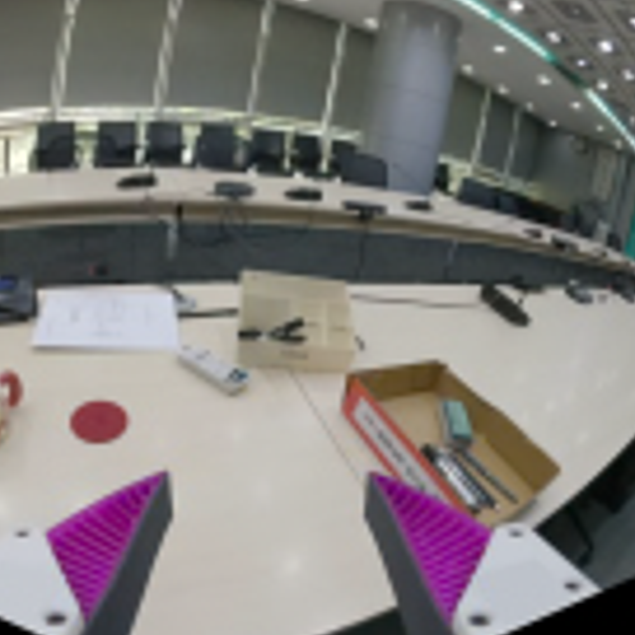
more remote of point (203, 525) and point (520, 245) = Point (520, 245).
point (263, 39) to point (226, 385) straight line = 5.74 meters.
closest between point (226, 385) and point (231, 49) = Point (226, 385).
nearest to cam (point (567, 170)|point (263, 39)) = Point (263, 39).
point (571, 226) camera depth = 7.51 meters.
